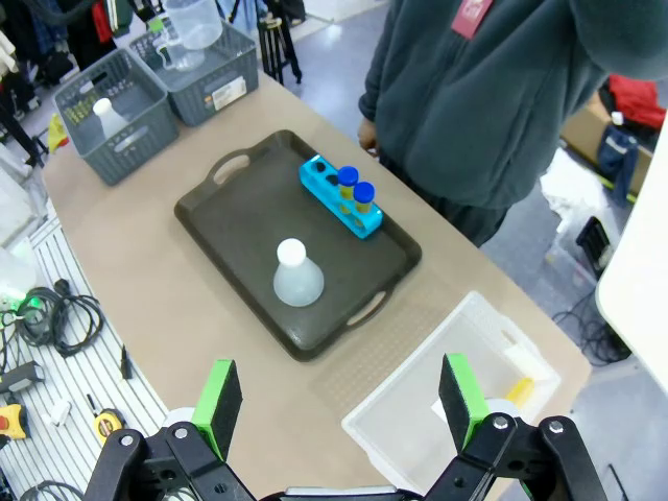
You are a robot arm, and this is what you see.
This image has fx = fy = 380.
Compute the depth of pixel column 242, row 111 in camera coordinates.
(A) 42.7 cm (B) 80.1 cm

(B) 80.1 cm

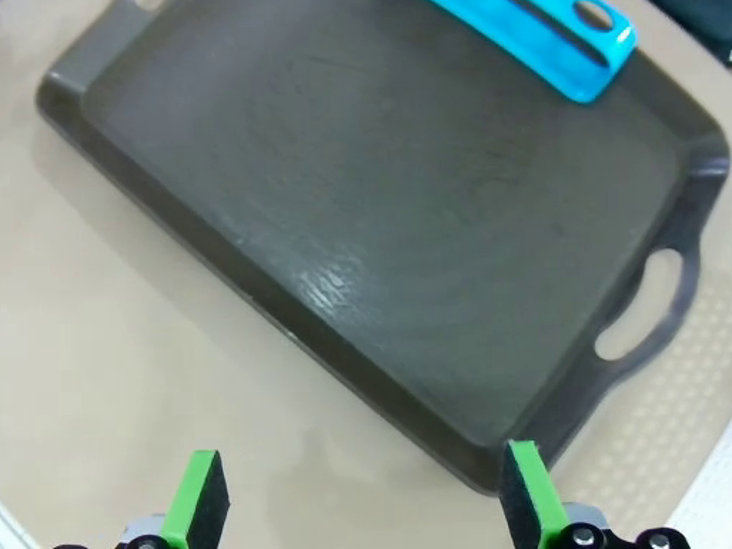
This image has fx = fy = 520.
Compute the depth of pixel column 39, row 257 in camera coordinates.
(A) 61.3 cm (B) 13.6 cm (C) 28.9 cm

(C) 28.9 cm

